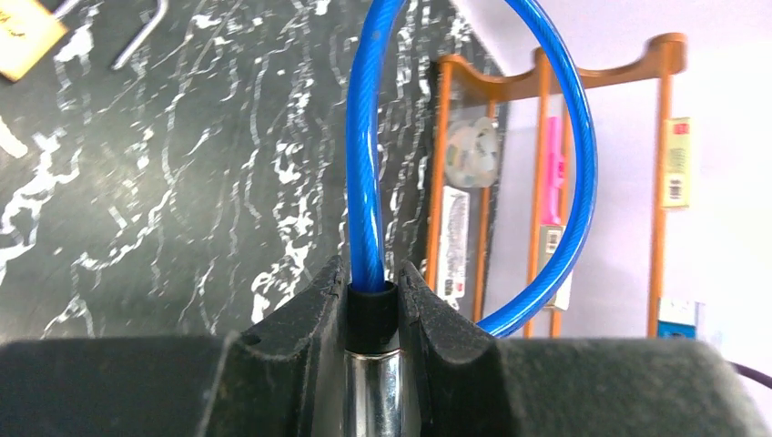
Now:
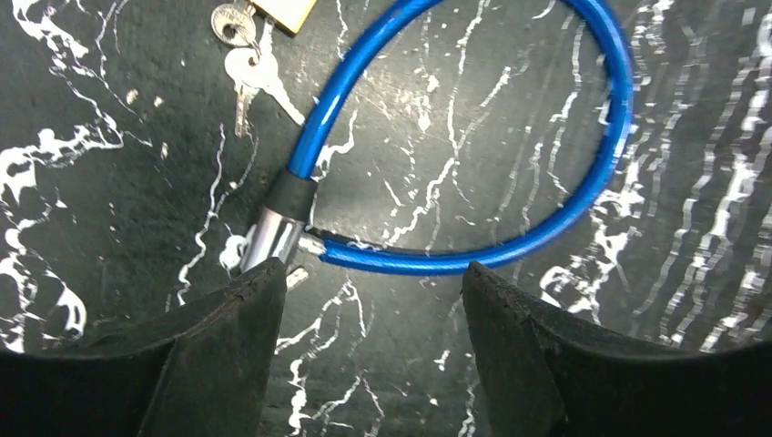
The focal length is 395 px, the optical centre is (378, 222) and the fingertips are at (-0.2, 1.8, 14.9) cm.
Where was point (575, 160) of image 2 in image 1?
[263, 195]
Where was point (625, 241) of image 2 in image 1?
[307, 252]
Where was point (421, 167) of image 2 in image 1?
[143, 196]
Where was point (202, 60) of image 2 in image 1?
out of view
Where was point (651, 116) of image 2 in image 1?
[307, 168]
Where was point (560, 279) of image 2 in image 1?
[266, 283]
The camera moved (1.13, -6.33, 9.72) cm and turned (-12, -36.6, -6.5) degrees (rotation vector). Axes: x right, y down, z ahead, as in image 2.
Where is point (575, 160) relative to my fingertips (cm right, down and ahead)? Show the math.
In image 1: (263, 195)
Lens distortion: small
With the camera's turn undone = (263, 195) rotated by (12, 36.6, 6.5) degrees = (535, 106)
Shift in y = 106 - 160 = -54 px
Pixels from centre = 106 - 222 = -116 px
Depth = (focal length * move down - pixels from centre * move ahead) / shift = (395 * (-6.33) - (-116) * 9.72) / (-54) = (-2500.35 - (-1127.52)) / (-54) = -1372.83 / (-54) = 25.4 cm
Right of the camera = (x - centre x) * depth / focal length = (575 - 378) * 25.4 / 395 = 12.7 cm
Down from the camera = (y - centre y) * depth / focal length = (160 - 222) * 25.4 / 395 = -4.0 cm
From the fingertips = (right, down, depth) - fingertips = (12.7, -4.0, 25.4) - (-0.2, 1.8, 14.9) = (12.9, -5.8, 10.5) cm
Between the fingers? no
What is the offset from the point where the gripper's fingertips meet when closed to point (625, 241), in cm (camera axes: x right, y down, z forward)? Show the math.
In image 1: (307, 252)
Lens distortion: small
With the camera's turn undone = (307, 252) rotated by (12, 36.6, 6.5) degrees = (577, 172)
Shift in y = 172 - 241 = -69 px
Pixels from centre = 172 - 222 = -50 px
Depth = (focal length * move down - pixels from centre * move ahead) / shift = (395 * (-6.33) - (-50) * 9.72) / (-69) = (-2500.35 - (-486)) / (-69) = -2014.35 / (-69) = 29.2 cm
Right of the camera: about 18.5 cm
Down from the camera: about 1.4 cm
From the fingertips = (right, down, depth) - fingertips = (18.5, 1.4, 29.2) - (-0.2, 1.8, 14.9) = (18.7, -0.4, 14.3) cm
Between the fingers? no
